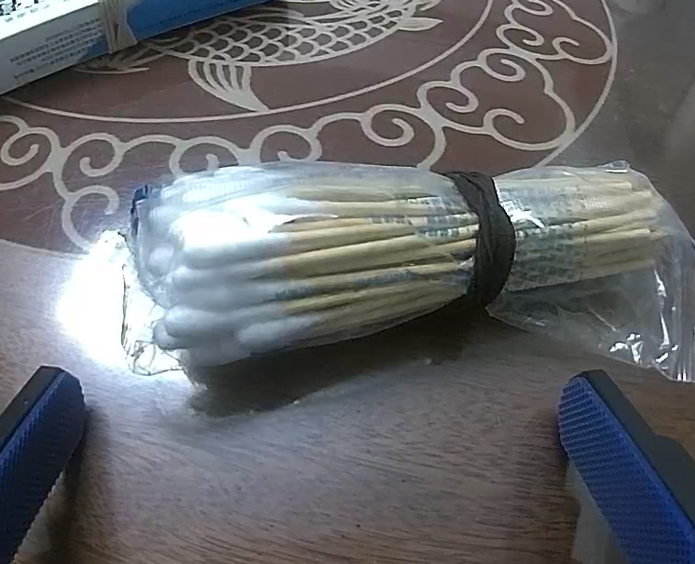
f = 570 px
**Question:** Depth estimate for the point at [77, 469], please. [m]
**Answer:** 0.108 metres or so.

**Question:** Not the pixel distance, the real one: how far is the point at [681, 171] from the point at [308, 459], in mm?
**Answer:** The distance is about 151 millimetres.

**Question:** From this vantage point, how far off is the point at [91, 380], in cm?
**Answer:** About 11.9 centimetres.

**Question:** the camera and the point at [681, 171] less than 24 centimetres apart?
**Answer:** yep

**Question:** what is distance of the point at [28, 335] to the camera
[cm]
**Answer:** 12.3 centimetres from the camera.

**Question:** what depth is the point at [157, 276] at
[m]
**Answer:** 0.102 metres, roughly.

